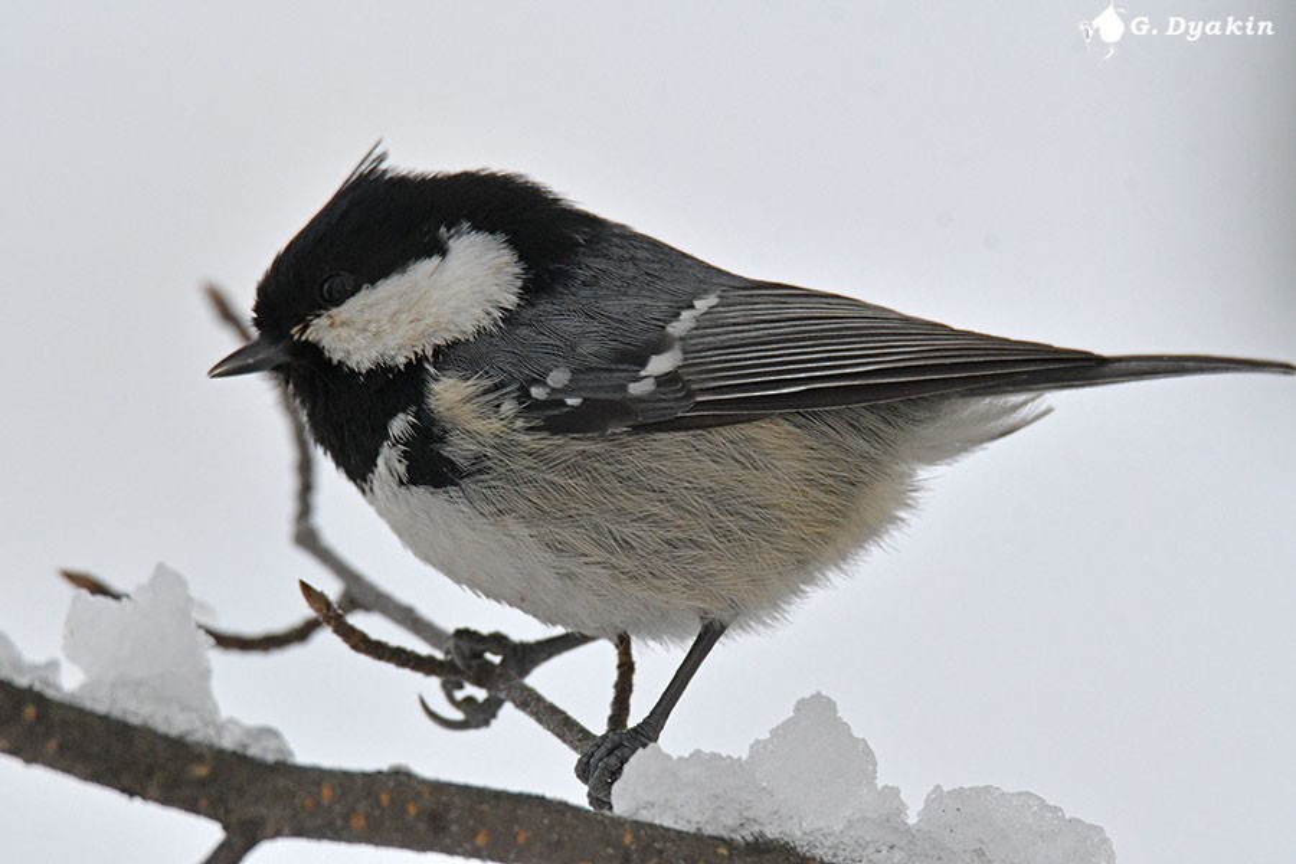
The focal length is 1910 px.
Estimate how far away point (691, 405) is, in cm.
19.2
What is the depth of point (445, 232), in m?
0.20
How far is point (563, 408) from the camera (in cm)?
19.0
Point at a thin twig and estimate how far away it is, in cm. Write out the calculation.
Pixel: (451, 668)
Edge pixels: (301, 591), (592, 735)
Size in the image = √((592 - 301)² + (735 - 591)²) = 325 px
Real size ≈ 3.2 cm
Depth = focal length × real size / size in the image = 1910 × 3.2 / 325 = 18.8 cm
